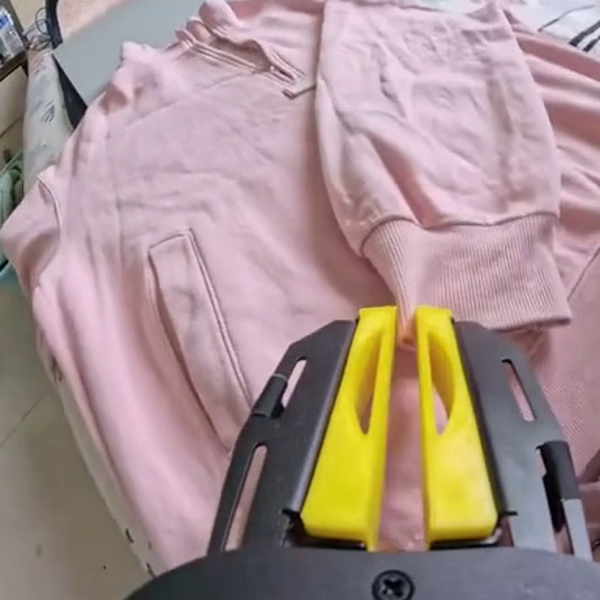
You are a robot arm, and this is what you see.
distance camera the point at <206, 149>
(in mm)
336 mm
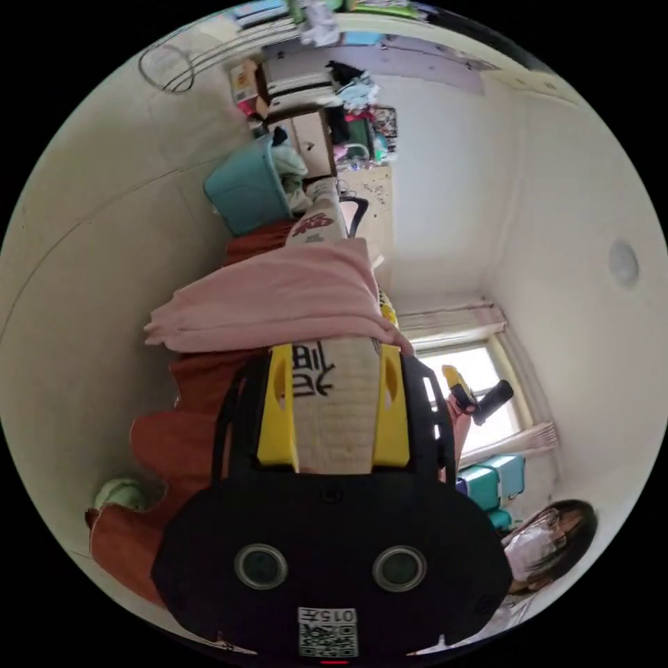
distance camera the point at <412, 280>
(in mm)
2691 mm
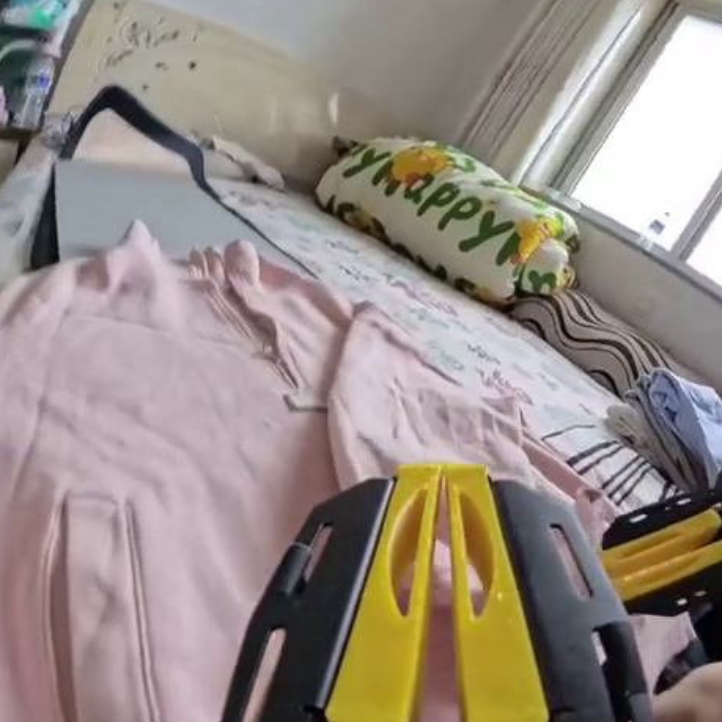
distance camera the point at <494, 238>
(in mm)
1512 mm
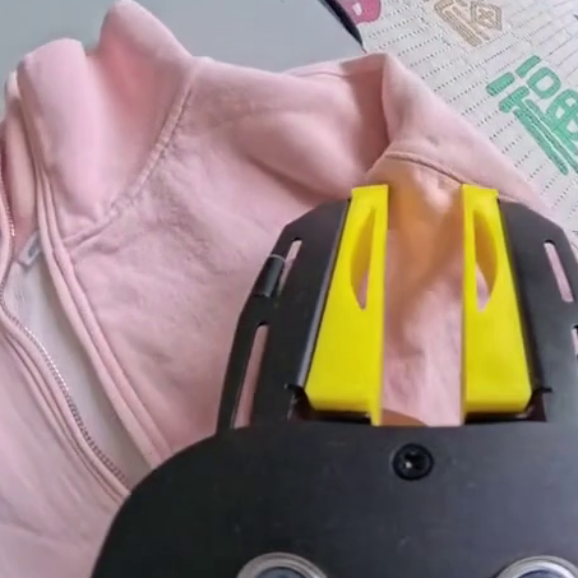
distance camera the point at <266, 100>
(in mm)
178 mm
